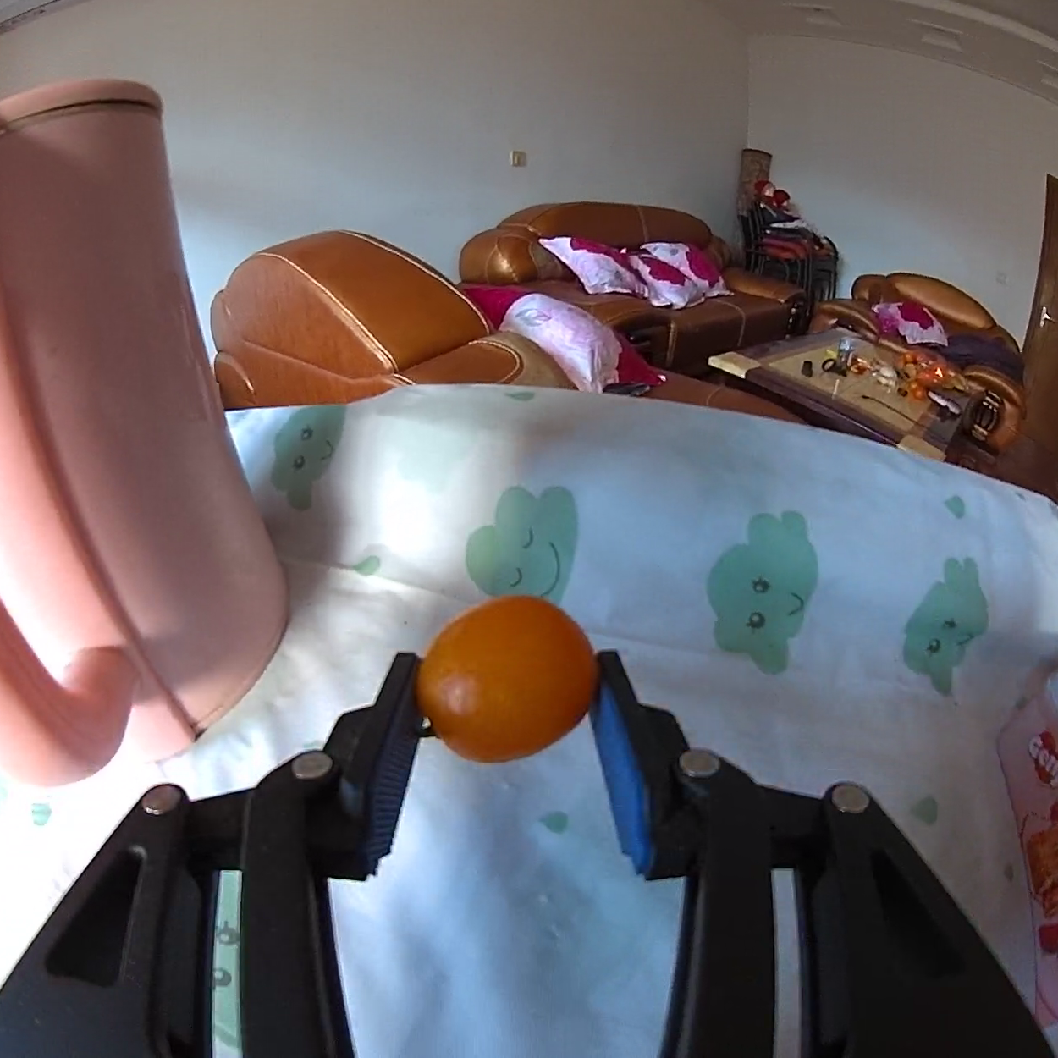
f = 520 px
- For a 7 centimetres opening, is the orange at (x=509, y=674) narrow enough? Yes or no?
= Yes
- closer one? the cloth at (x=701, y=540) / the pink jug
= pink jug
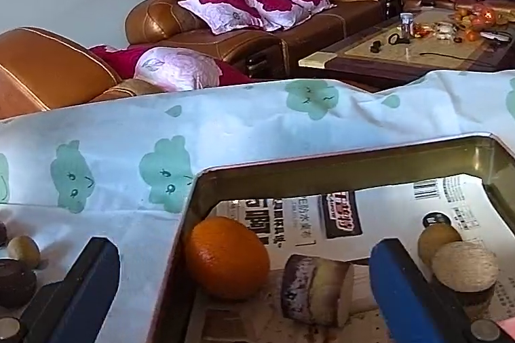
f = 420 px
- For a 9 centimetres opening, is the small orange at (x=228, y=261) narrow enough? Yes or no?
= Yes
